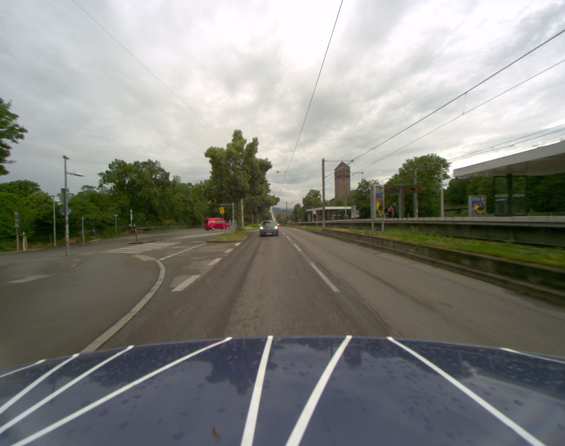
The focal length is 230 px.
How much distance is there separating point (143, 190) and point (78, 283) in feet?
117

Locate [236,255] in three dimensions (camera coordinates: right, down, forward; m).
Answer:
(-2.24, 1.51, 10.86)

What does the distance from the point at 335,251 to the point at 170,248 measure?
10.9 metres

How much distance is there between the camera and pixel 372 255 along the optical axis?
379 inches

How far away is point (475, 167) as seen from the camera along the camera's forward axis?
40.0 feet

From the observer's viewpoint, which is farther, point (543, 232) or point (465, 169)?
point (465, 169)

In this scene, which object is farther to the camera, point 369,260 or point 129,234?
point 129,234

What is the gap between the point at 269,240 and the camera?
1737cm

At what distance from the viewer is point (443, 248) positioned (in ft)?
24.9

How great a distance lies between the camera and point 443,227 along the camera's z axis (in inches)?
585

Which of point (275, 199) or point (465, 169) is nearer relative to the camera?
point (465, 169)

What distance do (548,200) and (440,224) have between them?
50322 mm

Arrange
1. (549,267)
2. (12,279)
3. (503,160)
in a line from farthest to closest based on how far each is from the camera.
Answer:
(503,160)
(12,279)
(549,267)

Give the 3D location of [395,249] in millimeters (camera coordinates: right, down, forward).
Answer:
(4446, 1036, 9557)

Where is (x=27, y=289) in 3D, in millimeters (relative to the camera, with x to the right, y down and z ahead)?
(-6703, 1750, 5765)

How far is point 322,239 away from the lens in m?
16.7

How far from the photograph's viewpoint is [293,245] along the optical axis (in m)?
13.9

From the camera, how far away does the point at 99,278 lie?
6.89 meters

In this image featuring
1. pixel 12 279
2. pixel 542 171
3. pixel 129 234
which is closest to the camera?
pixel 12 279

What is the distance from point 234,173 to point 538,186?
58.8m

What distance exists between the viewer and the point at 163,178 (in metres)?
46.0

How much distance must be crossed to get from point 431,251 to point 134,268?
1022 centimetres

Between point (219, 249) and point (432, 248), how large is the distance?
10117mm
